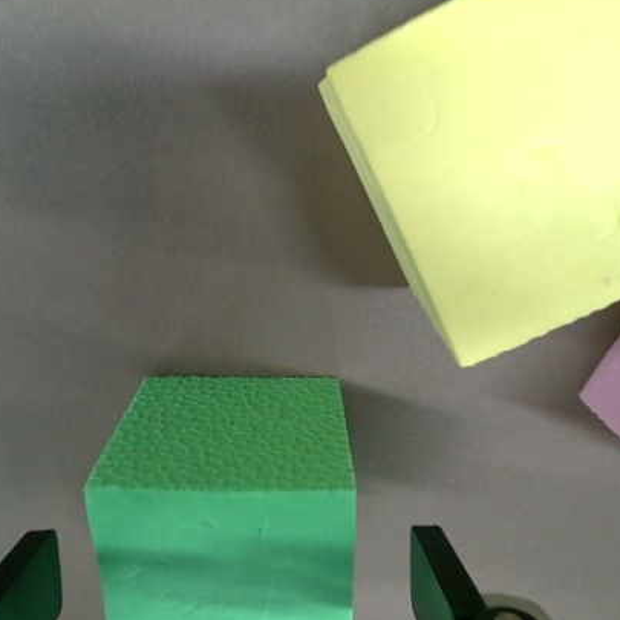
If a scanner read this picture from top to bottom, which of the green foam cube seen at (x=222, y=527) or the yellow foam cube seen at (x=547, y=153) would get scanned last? the green foam cube
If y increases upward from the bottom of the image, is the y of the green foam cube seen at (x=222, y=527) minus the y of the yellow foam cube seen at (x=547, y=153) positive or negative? negative
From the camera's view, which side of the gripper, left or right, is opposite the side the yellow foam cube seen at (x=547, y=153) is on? left
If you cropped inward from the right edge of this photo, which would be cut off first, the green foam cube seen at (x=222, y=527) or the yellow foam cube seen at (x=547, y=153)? the yellow foam cube
